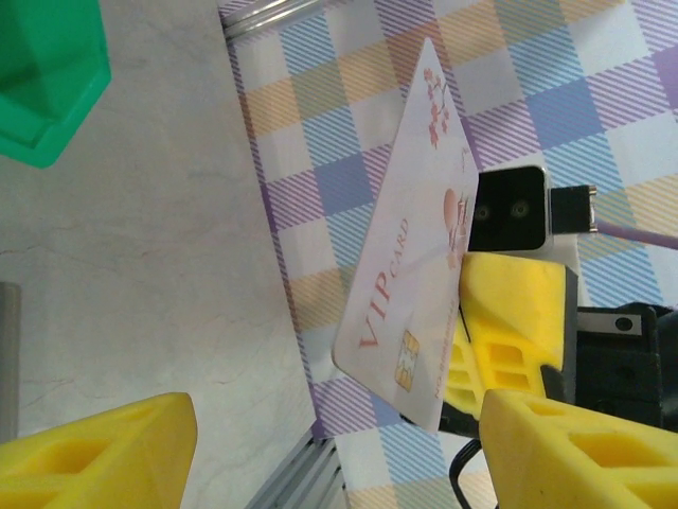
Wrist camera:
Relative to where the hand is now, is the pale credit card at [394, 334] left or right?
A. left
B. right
B.
